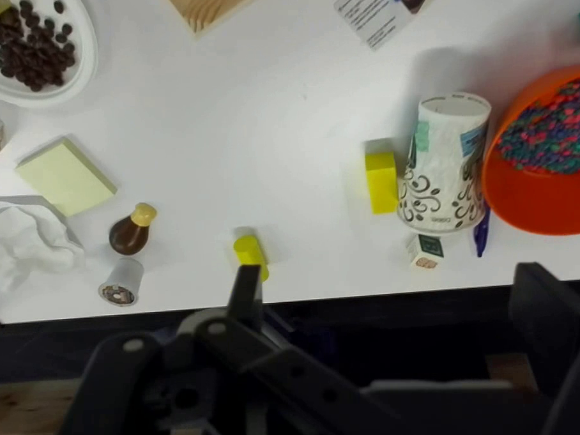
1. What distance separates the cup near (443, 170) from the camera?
about 40.7 centimeters
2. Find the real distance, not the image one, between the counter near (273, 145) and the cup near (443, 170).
about 17.4 centimeters
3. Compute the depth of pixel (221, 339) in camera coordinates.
about 11.1 centimeters
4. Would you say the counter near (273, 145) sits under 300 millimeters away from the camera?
no
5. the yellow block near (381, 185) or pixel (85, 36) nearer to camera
pixel (85, 36)
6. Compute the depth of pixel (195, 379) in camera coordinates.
about 11.3 centimeters
